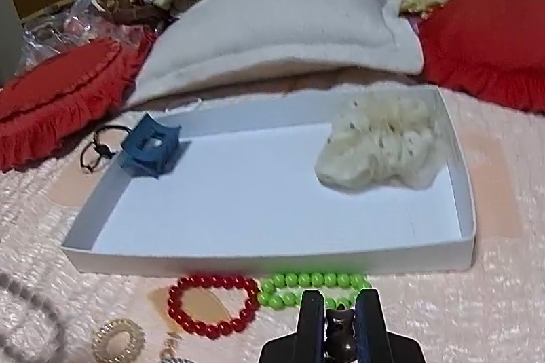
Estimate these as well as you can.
I'm curious how wide the cream scrunchie near (384, 144) is.
(A) 0.027 m
(B) 0.119 m
(C) 0.013 m
(D) 0.056 m
Answer:
B
Range to the shallow white cardboard tray near (272, 259)?
(A) 0.281 m
(B) 0.147 m
(C) 1.019 m
(D) 0.535 m
Answer:
A
From this vantage point, how far off is the cream scrunchie near (384, 144)?
(A) 0.107 m
(B) 0.348 m
(C) 0.193 m
Answer:
B
